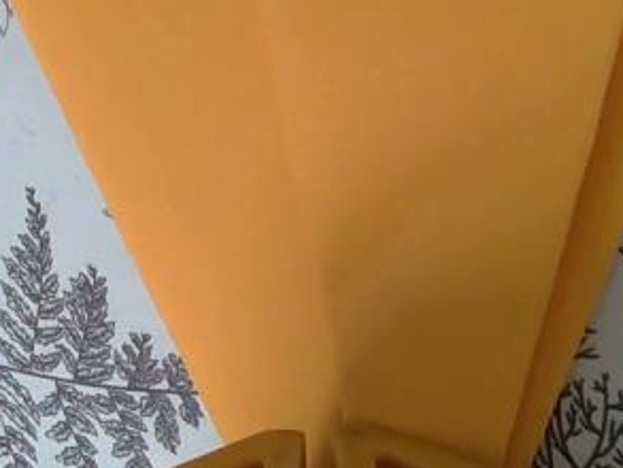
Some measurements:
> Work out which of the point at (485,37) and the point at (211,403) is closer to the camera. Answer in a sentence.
Comparing the point at (485,37) with the point at (211,403), the nearer to the camera is the point at (485,37).
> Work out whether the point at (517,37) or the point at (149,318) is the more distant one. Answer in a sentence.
Given the point at (517,37) and the point at (149,318), the farther one from the lens is the point at (149,318).
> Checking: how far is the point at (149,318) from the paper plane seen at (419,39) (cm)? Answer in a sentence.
The distance of the point at (149,318) from the paper plane seen at (419,39) is about 5.2 cm.
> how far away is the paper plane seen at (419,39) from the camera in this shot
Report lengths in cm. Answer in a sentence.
The camera sees the paper plane seen at (419,39) at a depth of 8.0 cm.
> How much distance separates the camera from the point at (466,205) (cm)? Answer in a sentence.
Along the camera's viewing axis, the point at (466,205) is 8.1 cm out.
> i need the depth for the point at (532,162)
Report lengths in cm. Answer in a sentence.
From where the picture was taken, the point at (532,162) is about 7.7 cm away.
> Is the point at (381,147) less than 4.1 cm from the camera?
no
